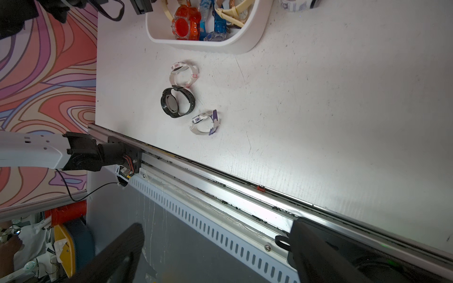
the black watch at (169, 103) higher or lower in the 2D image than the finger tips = higher
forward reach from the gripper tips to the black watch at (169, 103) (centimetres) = 27.4
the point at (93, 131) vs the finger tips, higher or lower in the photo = higher
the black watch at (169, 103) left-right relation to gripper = left
